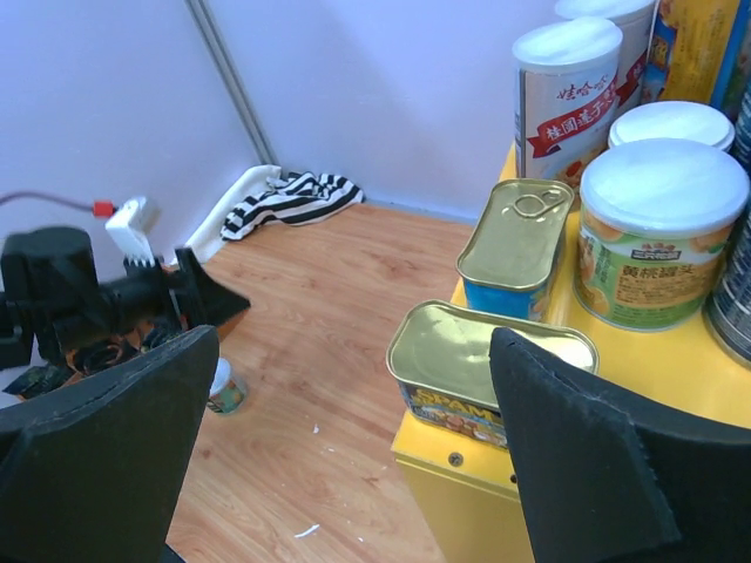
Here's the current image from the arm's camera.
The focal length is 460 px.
If I poke the Spam tin located at (507, 264) on its right side, will it slide toward the centre of the photo?
1) yes
2) no
Answer: 1
A person stands in front of the camera, facing it. Which of their hands, left or right, is nearer to the Spam tin located at (507, 264)?
1) left
2) right
Answer: 1
